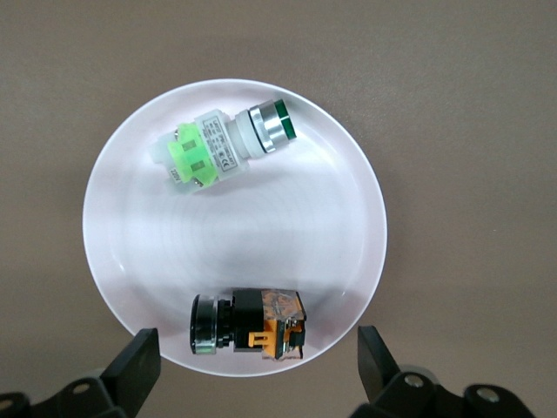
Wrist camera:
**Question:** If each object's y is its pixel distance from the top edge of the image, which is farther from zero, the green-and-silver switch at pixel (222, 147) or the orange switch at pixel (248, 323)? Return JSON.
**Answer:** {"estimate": "the orange switch"}

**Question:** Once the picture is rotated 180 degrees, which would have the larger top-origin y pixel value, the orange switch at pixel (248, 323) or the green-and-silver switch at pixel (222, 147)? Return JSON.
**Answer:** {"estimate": "the green-and-silver switch"}

